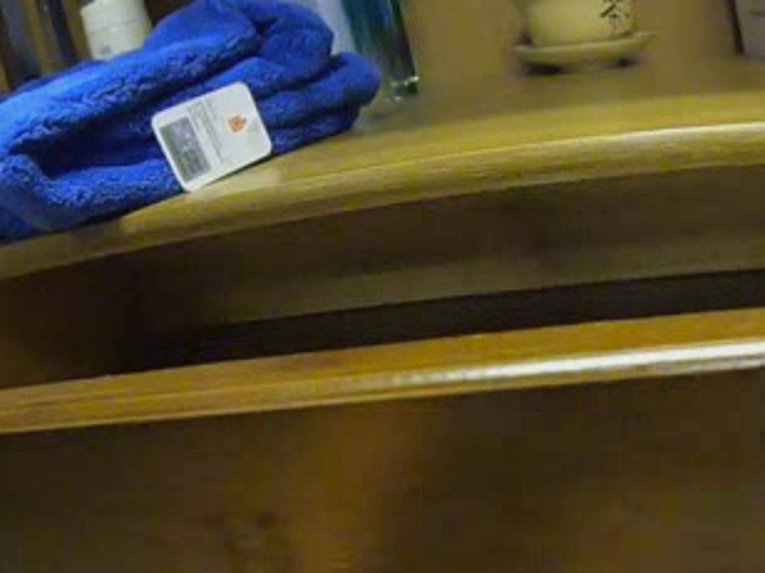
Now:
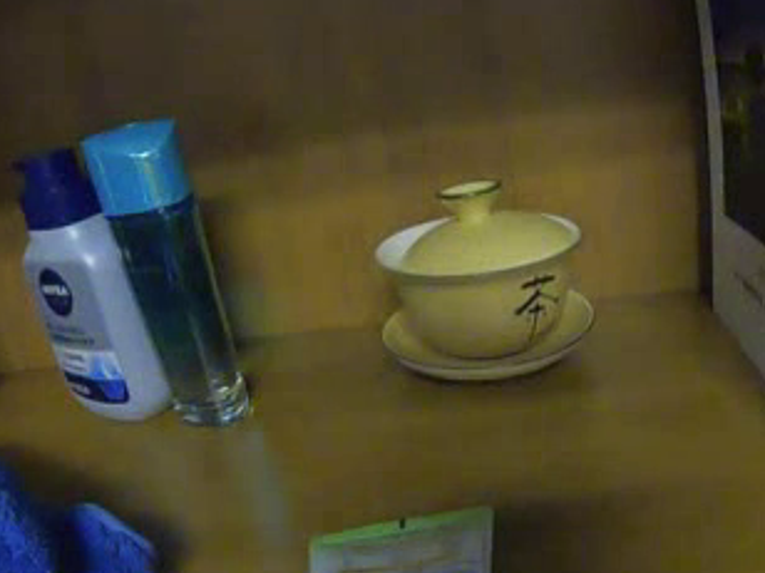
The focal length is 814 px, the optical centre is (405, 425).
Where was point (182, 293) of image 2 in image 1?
[381, 14]
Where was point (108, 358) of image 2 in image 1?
hidden
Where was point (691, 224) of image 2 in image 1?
out of view
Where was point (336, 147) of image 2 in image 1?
out of view
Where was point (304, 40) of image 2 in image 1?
out of view
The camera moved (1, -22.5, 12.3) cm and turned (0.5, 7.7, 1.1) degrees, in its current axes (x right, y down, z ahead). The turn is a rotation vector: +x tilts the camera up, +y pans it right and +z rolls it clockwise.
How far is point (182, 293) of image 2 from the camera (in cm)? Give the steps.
Match in image 1: (381, 14)
Lens distortion: too large to triangulate
Estimated depth ~ 31.5 cm
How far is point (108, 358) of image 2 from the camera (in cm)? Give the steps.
Match in image 1: hidden, so can't triangulate
Estimated depth ~ 34.0 cm
